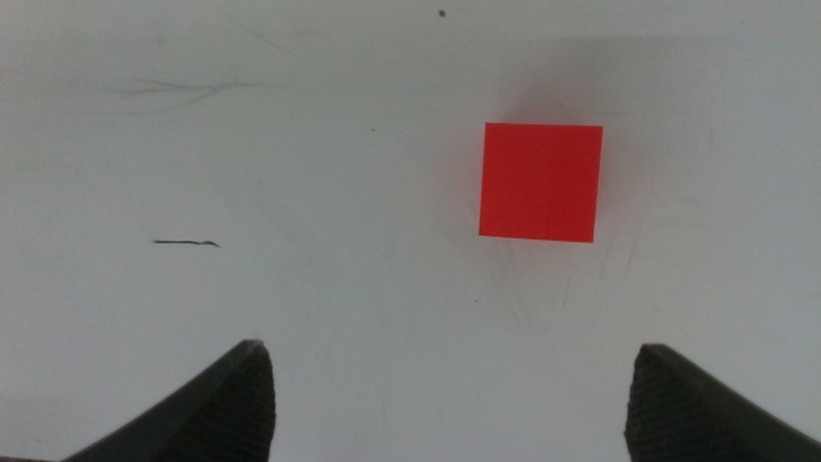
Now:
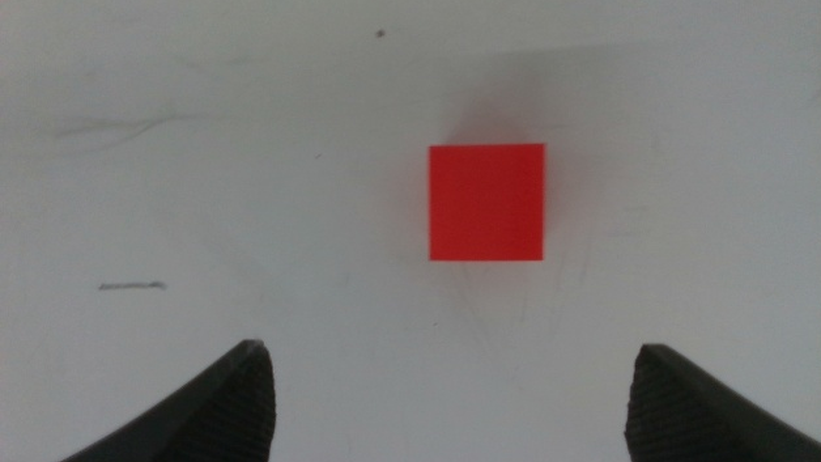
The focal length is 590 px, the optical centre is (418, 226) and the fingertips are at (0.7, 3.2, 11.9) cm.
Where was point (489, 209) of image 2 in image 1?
[543, 187]
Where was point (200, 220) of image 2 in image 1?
[255, 184]
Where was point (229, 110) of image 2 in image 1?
[290, 80]
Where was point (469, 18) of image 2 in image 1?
[532, 2]
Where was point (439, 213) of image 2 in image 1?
[493, 189]
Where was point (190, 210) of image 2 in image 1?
[245, 173]
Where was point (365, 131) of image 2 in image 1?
[421, 107]
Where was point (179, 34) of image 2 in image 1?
[248, 5]
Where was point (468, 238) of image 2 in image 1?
[519, 215]
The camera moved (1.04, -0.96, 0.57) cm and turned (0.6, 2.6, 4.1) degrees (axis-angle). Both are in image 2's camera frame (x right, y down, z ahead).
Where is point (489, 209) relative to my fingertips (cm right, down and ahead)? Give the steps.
Same point in image 1: (543, 187)
Lens distortion: small
Without the rotation = (543, 187) rotated by (-0.6, -2.6, -4.1) degrees = (512, 186)
Shift in x = 512 - 489 = 23 px
Pixels from centre = 512 - 418 = 94 px
Depth = (focal length * move right - pixels from centre * move ahead) / shift = (590 * 1.04 - 94 * 0.57) / 23 = (613.6 - 53.58) / 23 = 560.02 / 23 = 24.3 cm
Right of the camera = (x - centre x) * depth / focal length = (489 - 418) * 24.3 / 590 = 2.9 cm
Down from the camera = (y - centre y) * depth / focal length = (209 - 226) * 24.3 / 590 = -0.7 cm
Offset = (right, down, depth) - fingertips = (2.9, -0.7, 24.3) - (0.7, 3.2, 11.9) = (2.2, -3.9, 12.4) cm
Would closing now pinch that exact spot? no
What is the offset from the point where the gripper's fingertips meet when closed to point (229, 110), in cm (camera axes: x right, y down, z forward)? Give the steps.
Same point in image 1: (290, 80)
Lens distortion: small
Without the rotation = (290, 80) rotated by (-0.6, -2.6, -4.1) degrees = (252, 95)
Shift in x = 252 - 229 = 23 px
Pixels from centre = 252 - 418 = -166 px
Depth = (focal length * move right - pixels from centre * move ahead) / shift = (590 * 1.04 - (-166) * 0.57) / 23 = (613.6 - (-94.62)) / 23 = 708.22 / 23 = 30.8 cm
Right of the camera = (x - centre x) * depth / focal length = (229 - 418) * 30.8 / 590 = -9.9 cm
Down from the camera = (y - centre y) * depth / focal length = (110 - 226) * 30.8 / 590 = -6.1 cm
Offset = (right, down, depth) - fingertips = (-9.9, -6.1, 30.8) - (0.7, 3.2, 11.9) = (-10.6, -9.3, 18.9) cm
Would closing now pinch that exact spot? no
